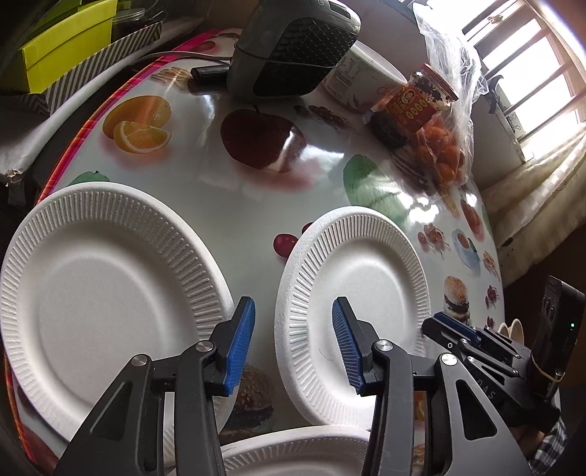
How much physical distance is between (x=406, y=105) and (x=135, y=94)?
1.027ft

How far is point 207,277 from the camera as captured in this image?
0.112 metres

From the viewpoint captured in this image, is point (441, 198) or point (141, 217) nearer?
point (141, 217)

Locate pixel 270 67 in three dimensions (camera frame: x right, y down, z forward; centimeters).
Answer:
(-1.8, -15.3, 14.8)

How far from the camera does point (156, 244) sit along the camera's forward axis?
0.107 metres

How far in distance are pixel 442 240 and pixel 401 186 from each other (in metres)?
0.097

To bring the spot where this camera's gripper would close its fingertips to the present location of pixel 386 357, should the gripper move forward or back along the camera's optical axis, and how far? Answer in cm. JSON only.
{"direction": "back", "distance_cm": 6.3}

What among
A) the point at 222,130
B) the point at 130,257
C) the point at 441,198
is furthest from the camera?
the point at 441,198

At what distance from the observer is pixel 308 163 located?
19.7 centimetres

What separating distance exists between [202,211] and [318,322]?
10.5 cm

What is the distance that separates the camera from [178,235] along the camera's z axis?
0.361 feet

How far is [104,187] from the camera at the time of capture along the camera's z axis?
0.092 m

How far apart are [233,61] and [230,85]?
0.027 metres

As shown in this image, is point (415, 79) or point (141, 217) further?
point (415, 79)

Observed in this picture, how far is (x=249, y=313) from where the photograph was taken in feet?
0.345

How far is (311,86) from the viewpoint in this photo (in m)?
0.206

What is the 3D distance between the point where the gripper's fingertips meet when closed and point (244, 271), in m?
0.037

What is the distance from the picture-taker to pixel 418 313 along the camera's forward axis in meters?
0.185

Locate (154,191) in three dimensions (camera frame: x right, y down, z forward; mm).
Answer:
(-94, -37, 130)

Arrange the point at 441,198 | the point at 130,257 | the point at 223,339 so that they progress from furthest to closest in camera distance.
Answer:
the point at 441,198
the point at 130,257
the point at 223,339

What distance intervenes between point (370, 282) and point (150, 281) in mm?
157

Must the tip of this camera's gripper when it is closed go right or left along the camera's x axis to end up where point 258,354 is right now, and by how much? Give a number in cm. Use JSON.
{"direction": "left", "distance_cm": 2.0}

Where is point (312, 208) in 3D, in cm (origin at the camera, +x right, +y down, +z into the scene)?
(1.7, -3.0, 18.0)

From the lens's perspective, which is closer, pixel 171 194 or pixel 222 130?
pixel 171 194

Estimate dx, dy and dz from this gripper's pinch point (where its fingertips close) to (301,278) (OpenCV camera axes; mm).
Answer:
(6, -16, 0)

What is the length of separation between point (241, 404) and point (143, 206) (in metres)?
0.129

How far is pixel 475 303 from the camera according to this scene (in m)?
0.267
